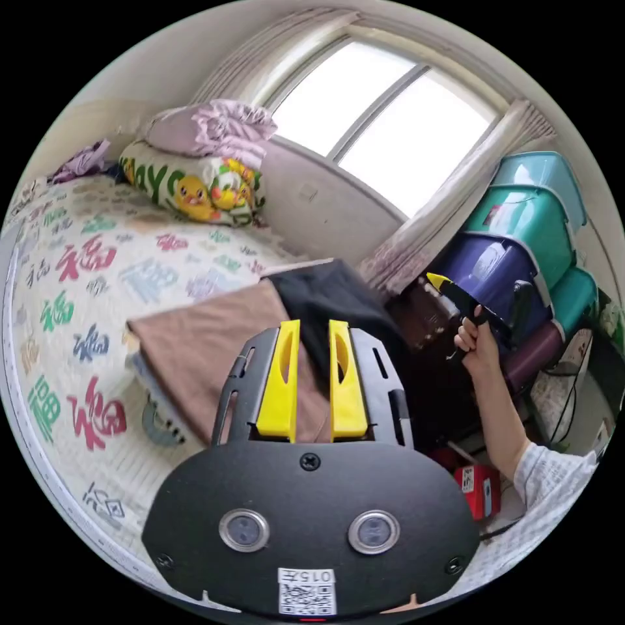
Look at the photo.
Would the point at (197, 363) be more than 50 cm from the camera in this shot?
no
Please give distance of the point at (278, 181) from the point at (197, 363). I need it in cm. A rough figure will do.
about 115 cm
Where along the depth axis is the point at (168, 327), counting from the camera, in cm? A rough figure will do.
about 24 cm
